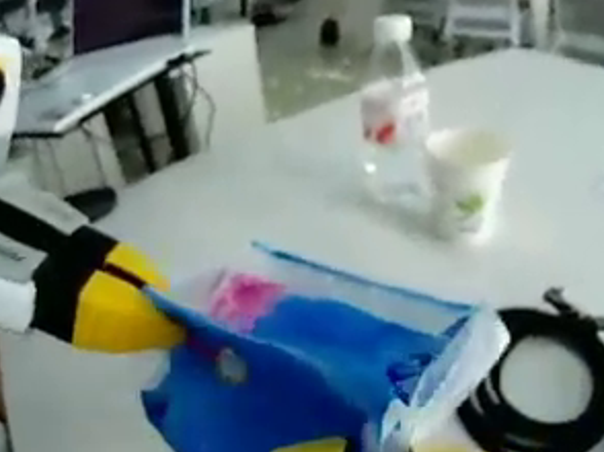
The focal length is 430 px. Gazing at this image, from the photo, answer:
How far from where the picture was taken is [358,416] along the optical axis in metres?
0.11

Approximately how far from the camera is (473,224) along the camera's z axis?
1.085 feet

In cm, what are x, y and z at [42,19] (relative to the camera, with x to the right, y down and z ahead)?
(-275.6, -210.7, 354.2)

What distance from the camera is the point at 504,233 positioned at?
347 mm

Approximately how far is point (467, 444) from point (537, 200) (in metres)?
0.27

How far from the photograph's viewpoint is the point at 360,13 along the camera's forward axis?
13.277ft

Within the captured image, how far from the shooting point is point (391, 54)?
0.35 m

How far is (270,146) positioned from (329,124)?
0.10 m

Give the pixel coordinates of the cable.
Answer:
(543, 383)

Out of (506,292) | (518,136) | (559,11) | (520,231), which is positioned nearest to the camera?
(506,292)

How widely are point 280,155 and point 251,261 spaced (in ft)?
0.72

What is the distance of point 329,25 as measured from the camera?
4.58 m

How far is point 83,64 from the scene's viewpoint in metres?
0.66

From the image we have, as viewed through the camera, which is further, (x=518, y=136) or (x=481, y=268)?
(x=518, y=136)

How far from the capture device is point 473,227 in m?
0.33

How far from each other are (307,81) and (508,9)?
1.89 metres

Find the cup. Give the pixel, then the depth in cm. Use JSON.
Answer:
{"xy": [469, 183], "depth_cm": 30.9}

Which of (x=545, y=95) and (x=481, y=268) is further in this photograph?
(x=545, y=95)

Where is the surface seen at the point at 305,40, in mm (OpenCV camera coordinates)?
(-24, -2163, 4774)

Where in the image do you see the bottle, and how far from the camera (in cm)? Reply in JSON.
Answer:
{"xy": [395, 118], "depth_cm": 36.0}

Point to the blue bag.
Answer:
[307,362]
